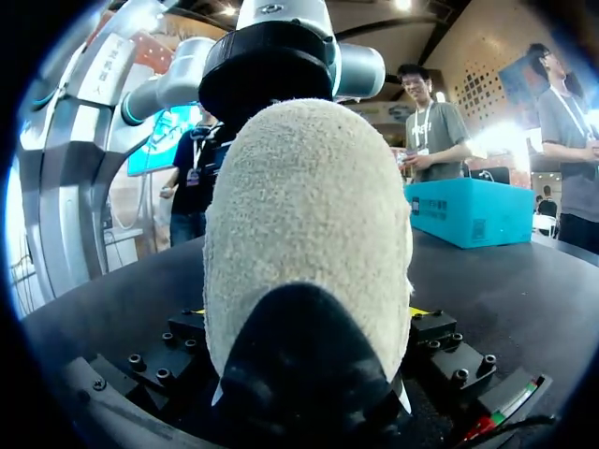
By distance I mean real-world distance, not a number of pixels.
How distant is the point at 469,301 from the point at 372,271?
17.7 centimetres

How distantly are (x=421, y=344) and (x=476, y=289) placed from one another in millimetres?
174

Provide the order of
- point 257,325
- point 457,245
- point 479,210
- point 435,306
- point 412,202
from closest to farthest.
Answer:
point 257,325
point 435,306
point 479,210
point 457,245
point 412,202

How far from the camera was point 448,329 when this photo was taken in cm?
6.4

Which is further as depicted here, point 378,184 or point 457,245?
point 457,245

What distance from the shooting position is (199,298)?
0.578ft

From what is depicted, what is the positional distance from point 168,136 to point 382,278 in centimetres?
208.7

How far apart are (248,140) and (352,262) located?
0.158ft

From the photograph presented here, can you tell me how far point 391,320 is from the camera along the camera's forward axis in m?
0.051

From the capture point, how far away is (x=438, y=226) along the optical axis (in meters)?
0.410

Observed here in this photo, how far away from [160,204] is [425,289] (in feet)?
7.429

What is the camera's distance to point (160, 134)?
1.276m

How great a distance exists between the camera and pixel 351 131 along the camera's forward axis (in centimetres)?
5.5

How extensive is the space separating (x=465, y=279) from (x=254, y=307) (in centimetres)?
25.7

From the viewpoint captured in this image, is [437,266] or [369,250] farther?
[437,266]

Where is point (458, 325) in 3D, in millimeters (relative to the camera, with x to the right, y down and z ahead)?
(118, 78, 114)

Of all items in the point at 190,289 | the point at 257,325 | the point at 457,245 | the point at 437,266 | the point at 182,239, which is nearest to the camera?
the point at 257,325

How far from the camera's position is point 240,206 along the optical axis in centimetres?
5.3

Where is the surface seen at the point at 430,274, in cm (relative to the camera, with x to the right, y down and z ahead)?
(15.4, 5.9, 22.3)

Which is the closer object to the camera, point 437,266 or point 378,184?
point 378,184

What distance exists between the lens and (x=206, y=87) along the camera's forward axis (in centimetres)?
6.4

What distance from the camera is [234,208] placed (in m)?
0.054

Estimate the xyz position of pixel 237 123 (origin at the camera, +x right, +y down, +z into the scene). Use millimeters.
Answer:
(-47, -66, 103)
